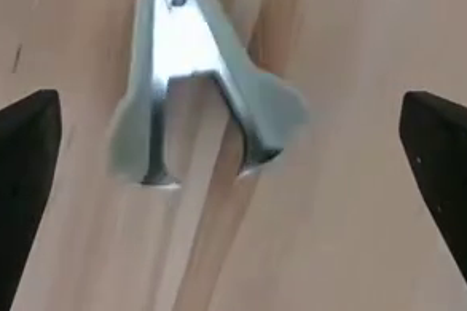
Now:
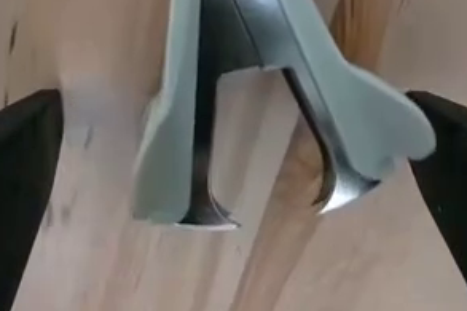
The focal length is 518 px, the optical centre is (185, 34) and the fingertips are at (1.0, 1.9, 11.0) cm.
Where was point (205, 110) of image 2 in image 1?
[159, 104]
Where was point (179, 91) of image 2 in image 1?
[139, 87]
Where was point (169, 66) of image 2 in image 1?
[132, 73]
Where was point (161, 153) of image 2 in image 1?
[127, 130]
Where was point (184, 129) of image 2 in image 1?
[143, 116]
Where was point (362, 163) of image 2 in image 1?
[269, 138]
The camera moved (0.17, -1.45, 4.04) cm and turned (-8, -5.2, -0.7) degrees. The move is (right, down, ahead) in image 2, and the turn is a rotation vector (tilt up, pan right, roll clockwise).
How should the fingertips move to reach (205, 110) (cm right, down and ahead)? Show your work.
In image 1: (159, 104)
Lens distortion: small
With the camera's turn undone = (159, 104) rotated by (8, 5.2, 0.7) degrees = (206, 31)
Disparity in y = 31 − 110 = -79 px
Pixels from centre = 31 − 34 = -3 px
Depth = (focal length × move down − pixels from centre × move ahead) ÷ disparity = (518 × (-1.45) − (-3) × 4.04) ÷ (-79) = (-751.1 − (-12.12)) ÷ (-79) = -738.98 ÷ (-79) = 9.4 cm
Right of the camera = (x − centre x) × depth ÷ focal length = (205 − 185) × 9.4 ÷ 518 = 0.4 cm
Down from the camera = (y − centre y) × depth ÷ focal length = (110 − 34) × 9.4 ÷ 518 = 1.4 cm
From the fingertips = (right, down, depth) − fingertips = (0.4, 1.4, 9.4) − (1.0, 1.9, 11.0) = (-0.6, -0.5, -1.6) cm
Between the fingers? maybe
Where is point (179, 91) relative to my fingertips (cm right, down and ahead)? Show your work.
In image 1: (139, 87)
Lens distortion: small
With the camera's turn undone = (139, 87) rotated by (8, 5.2, 0.7) degrees = (186, 14)
Disparity in y = 14 − 91 = -77 px
Pixels from centre = 14 − 34 = -20 px
Depth = (focal length × move down − pixels from centre × move ahead) ÷ disparity = (518 × (-1.45) − (-20) × 4.04) ÷ (-77) = (-751.1 − (-80.8)) ÷ (-77) = -670.3 ÷ (-77) = 8.7 cm
Right of the camera = (x − centre x) × depth ÷ focal length = (179 − 185) × 8.7 ÷ 518 = -0.1 cm
Down from the camera = (y − centre y) × depth ÷ focal length = (91 − 34) × 8.7 ÷ 518 = 1.0 cm
From the fingertips = (right, down, depth) − fingertips = (-0.1, 1.0, 8.7) − (1.0, 1.9, 11.0) = (-1.1, -0.9, -2.3) cm
Between the fingers? maybe
